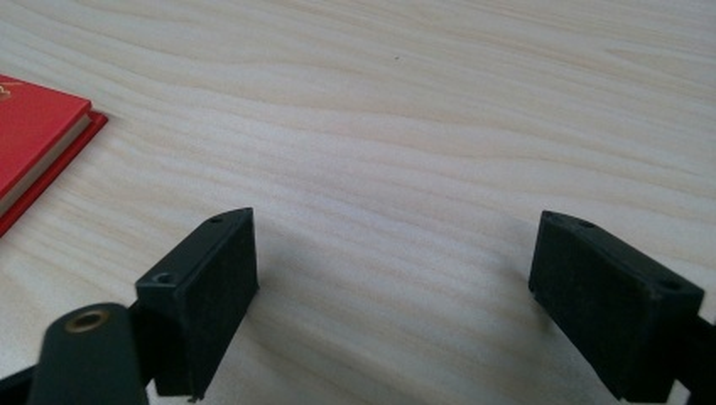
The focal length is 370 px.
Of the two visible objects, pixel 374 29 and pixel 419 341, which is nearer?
pixel 419 341

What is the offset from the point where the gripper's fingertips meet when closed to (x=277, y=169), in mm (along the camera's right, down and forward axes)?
(-35, -17, 9)

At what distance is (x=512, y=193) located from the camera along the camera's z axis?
0.385ft

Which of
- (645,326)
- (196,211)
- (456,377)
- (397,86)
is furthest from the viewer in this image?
(397,86)

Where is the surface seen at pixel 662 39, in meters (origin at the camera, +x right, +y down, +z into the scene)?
(0.129, -0.069, 0.155)

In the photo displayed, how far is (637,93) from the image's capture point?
13.9 centimetres

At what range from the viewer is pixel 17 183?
10.9cm

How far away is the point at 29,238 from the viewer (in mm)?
109

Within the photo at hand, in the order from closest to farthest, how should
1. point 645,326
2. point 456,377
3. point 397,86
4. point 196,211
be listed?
1. point 645,326
2. point 456,377
3. point 196,211
4. point 397,86

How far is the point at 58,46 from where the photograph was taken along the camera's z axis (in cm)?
15.2

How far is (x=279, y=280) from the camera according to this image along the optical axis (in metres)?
0.10

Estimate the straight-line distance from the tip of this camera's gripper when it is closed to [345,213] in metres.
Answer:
0.01

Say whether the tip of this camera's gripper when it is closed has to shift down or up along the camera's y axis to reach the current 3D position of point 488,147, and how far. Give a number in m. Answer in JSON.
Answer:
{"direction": "up", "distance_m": 0.025}

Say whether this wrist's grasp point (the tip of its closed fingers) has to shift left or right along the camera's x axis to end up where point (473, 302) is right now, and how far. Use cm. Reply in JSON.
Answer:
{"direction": "right", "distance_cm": 2.3}

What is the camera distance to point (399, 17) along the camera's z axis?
6.38 inches

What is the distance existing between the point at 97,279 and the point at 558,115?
6.28 inches

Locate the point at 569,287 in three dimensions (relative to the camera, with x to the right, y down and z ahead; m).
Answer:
(0.044, 0.018, 0.076)

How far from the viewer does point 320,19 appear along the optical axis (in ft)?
0.53

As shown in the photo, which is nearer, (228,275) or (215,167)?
(228,275)

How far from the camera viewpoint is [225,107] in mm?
136

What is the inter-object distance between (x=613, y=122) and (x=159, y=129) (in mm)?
164

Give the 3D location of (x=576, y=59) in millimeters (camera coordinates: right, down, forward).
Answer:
(89, -58, 149)

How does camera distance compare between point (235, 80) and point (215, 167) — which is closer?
point (215, 167)

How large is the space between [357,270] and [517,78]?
100mm

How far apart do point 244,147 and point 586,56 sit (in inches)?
5.57

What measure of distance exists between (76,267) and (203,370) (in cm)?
6.7

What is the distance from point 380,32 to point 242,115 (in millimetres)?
70
